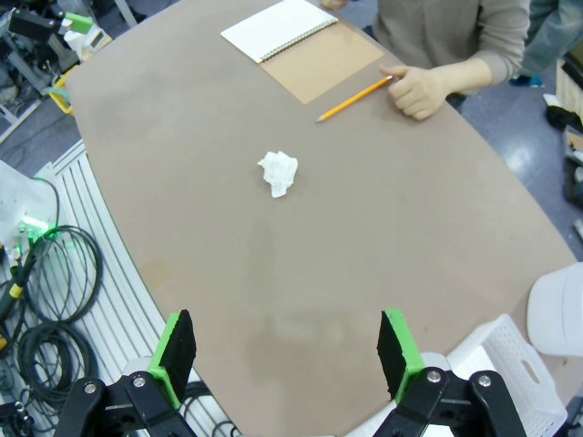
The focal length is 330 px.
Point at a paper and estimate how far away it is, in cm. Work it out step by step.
Position in the image: (280, 167)
Opposite edges: (264, 179), (297, 163)
Apparent size = √((297 − 264)² + (179 − 163)²) = 37 px
Actual size ≈ 5.4 cm
Distance from the camera = focal length × actual size ÷ apparent size = 330 × 5.4 ÷ 37 = 48.2 cm
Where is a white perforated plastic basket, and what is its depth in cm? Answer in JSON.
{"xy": [515, 359], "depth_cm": 35.3}
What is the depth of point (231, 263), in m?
0.467
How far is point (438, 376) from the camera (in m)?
0.087
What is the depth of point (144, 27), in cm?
65.2
